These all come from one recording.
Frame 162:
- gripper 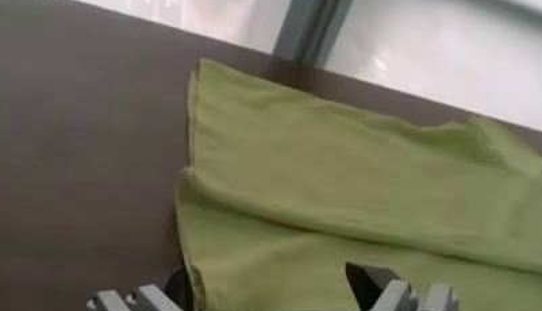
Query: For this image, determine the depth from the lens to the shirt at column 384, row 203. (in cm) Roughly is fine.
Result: 40
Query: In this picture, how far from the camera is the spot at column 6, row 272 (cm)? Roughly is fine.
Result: 24
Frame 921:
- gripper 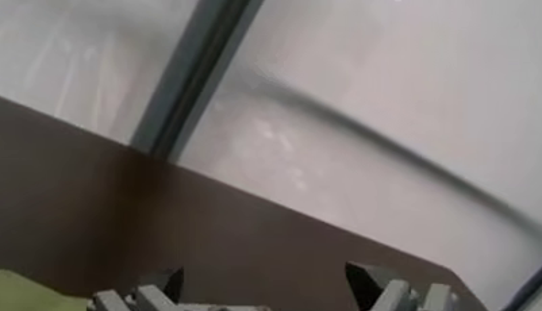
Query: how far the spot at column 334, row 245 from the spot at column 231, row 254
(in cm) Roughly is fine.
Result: 23
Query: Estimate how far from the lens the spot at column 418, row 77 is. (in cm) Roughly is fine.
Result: 90
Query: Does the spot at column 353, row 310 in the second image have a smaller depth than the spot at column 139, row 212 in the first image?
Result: no
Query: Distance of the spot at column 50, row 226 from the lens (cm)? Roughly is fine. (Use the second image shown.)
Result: 42
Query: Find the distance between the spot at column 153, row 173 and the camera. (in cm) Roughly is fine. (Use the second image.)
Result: 60
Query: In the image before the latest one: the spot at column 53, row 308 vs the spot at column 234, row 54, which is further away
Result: spot at column 234, row 54
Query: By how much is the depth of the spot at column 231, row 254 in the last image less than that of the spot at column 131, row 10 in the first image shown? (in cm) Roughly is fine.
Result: 15
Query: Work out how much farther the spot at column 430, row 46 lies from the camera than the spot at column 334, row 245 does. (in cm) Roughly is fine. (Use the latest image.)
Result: 16
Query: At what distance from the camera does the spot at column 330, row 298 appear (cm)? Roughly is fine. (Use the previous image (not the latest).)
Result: 30
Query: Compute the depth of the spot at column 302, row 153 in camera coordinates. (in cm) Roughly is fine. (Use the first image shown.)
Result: 43
